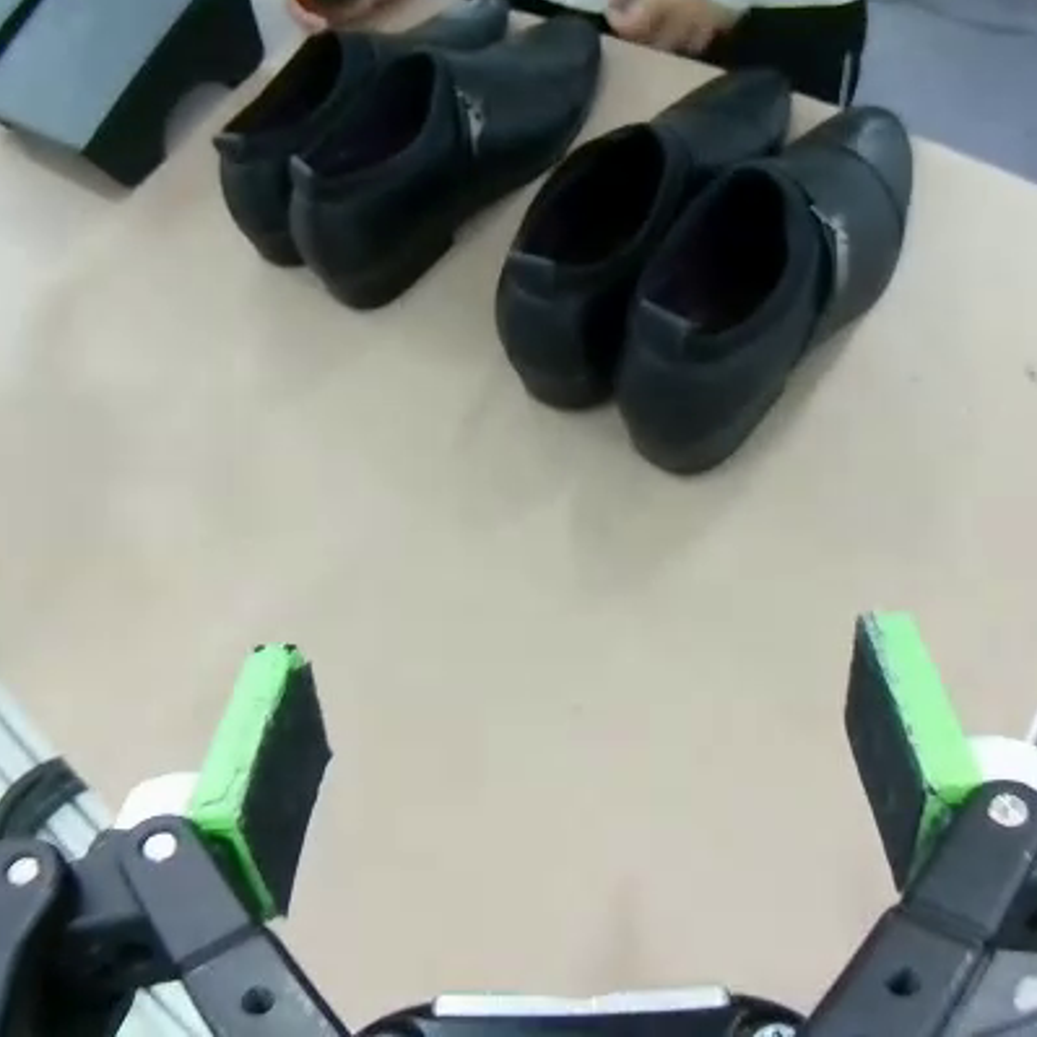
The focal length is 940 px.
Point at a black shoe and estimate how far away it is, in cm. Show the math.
Position in the image: (783, 250)
Endpoints: (687, 208), (825, 339)
Size in the image = sqrt((825 - 687)^2 + (339 - 208)^2) = 190 px
True size: about 9.5 cm
Distance = focal length * true size / size in the image = 940 * 9.5 / 190 = 47.0 cm
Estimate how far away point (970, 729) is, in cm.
38.7
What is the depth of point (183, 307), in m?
0.58
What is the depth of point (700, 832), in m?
0.38
